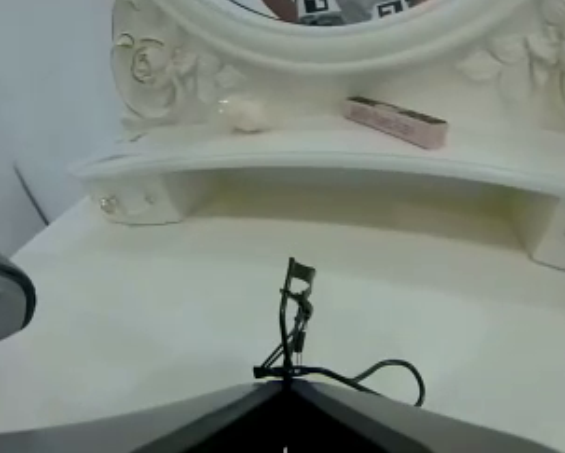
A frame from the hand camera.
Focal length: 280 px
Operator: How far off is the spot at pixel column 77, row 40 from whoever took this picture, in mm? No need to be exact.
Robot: 397
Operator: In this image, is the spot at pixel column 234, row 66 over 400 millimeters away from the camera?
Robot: No.
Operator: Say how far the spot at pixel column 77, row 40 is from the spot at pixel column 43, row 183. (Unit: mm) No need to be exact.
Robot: 522
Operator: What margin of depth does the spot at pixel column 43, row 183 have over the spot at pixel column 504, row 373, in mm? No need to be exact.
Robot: 583
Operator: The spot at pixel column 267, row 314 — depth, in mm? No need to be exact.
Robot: 212
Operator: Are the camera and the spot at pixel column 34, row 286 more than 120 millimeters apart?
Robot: Yes.
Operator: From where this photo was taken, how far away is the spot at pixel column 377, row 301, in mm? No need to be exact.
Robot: 205
